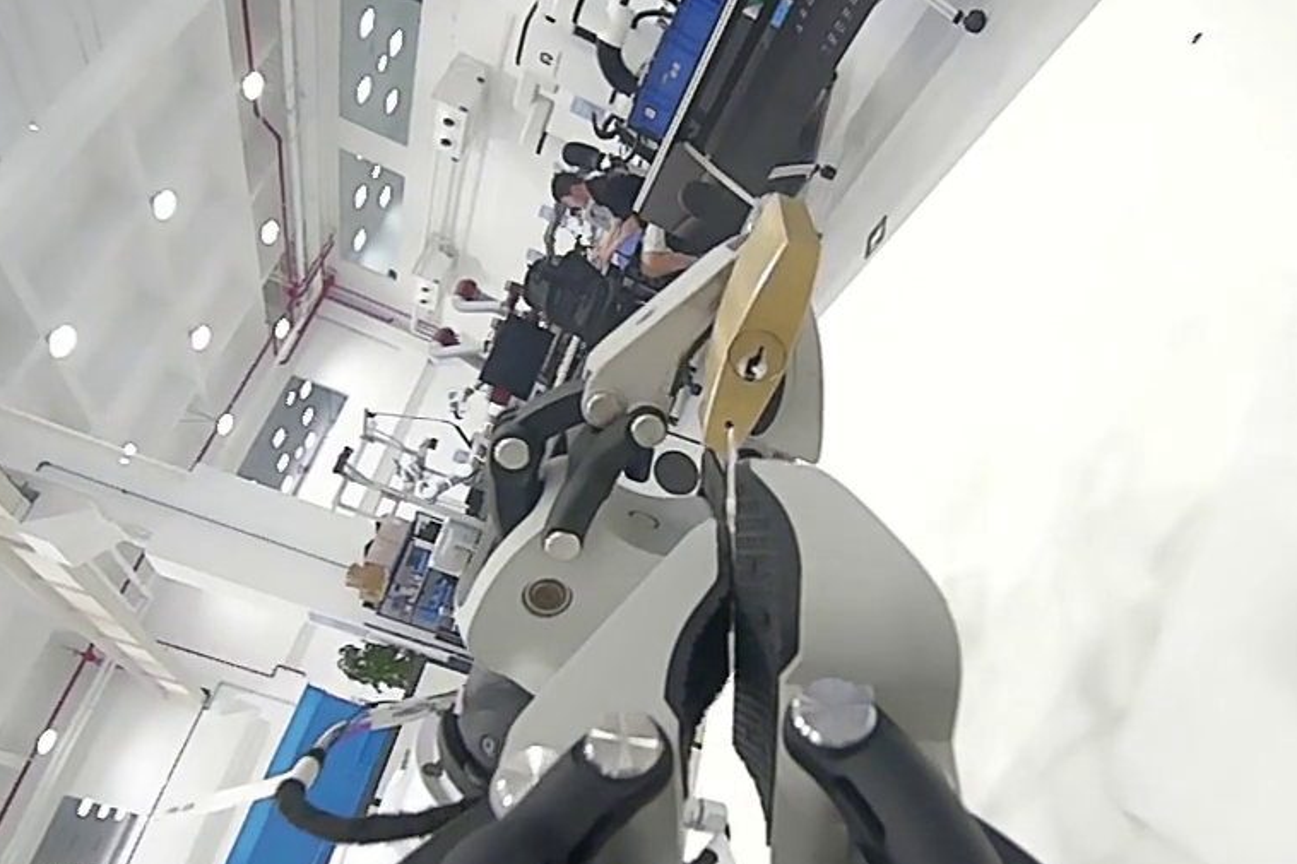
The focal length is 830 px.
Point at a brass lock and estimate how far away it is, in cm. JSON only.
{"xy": [765, 319], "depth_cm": 16.0}
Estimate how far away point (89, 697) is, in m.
5.414
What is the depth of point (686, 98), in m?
2.919
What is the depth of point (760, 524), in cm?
11.3
